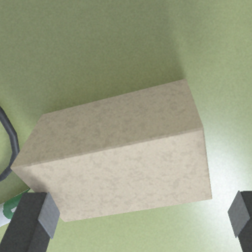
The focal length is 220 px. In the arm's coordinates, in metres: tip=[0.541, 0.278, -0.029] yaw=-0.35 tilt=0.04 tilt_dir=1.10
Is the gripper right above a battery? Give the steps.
Battery: at (1, 213)
Going straight down, the gripper lands at: (143, 198)
Gap right in the picture ≈ -0.121 m
Gap up in the picture ≈ -0.064 m
Picture right, in the arm's axes = (cos(yaw), sin(yaw)) = (cos(-0.35), sin(-0.35)) = (0.939, -0.343)
Picture up, in the arm's axes = (-sin(yaw), cos(yaw)) = (0.343, 0.939)
Move = gap right * picture right + gap up * picture up = -0.121 * (0.939, -0.343) + (-0.064) * (0.343, 0.939) = (-0.136, -0.019) m
Goal = tip + move = (0.541, 0.278) + (-0.136, -0.019) = (0.405, 0.259) m
Distance to move = sqrt((-0.136)^2 + (-0.019)^2) = 0.137 m
Lined up (within 0.02 m)? 0.137 >= 0.02, so no
